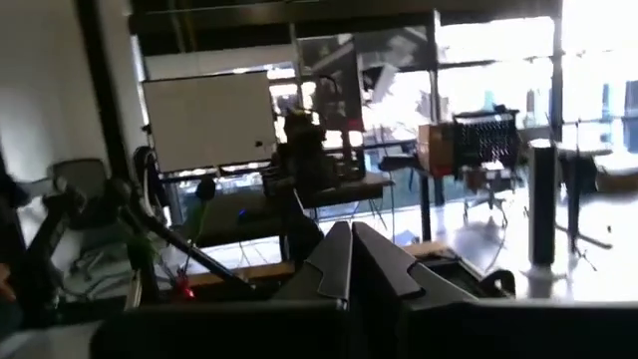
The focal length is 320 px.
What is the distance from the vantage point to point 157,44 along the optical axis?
3382 millimetres

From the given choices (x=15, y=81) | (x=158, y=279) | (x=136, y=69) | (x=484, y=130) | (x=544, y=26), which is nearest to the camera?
(x=158, y=279)

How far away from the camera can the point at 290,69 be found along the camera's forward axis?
360.3 cm

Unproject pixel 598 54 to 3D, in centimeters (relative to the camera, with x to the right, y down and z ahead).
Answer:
(327.4, -150.2, 384.4)

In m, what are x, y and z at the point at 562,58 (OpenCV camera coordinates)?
(2.838, -1.451, 3.833)

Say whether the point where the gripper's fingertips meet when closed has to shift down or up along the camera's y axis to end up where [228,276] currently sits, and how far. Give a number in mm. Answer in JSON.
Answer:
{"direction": "down", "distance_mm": 202}

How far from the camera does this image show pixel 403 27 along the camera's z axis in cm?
363.5

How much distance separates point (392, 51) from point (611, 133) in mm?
2971

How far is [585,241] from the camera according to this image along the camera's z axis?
2786 mm

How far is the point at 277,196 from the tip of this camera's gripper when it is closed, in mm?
449

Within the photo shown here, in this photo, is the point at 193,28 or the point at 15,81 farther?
the point at 193,28

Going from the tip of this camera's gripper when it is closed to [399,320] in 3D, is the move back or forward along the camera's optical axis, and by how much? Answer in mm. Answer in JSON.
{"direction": "back", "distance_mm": 49}

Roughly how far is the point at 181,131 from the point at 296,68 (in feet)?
4.586

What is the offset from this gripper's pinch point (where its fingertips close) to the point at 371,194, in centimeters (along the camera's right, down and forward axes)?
(16.2, 3.9, 110.8)

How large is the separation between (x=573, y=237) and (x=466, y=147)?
1437 millimetres

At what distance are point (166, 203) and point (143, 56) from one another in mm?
1692

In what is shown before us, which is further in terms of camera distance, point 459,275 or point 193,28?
point 193,28

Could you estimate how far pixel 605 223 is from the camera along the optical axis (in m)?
3.087

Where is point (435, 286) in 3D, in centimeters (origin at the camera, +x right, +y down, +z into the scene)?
(2.2, 2.1, 6.3)

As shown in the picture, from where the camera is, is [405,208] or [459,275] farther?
[405,208]

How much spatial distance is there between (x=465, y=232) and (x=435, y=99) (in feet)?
5.231

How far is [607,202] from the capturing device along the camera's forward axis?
3577 millimetres

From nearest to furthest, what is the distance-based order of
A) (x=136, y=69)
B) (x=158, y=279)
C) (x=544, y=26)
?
(x=158, y=279) < (x=136, y=69) < (x=544, y=26)

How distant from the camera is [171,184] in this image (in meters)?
3.400

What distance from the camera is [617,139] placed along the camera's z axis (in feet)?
13.146

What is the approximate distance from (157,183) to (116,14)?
1.834 metres

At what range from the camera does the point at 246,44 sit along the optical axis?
349.8cm
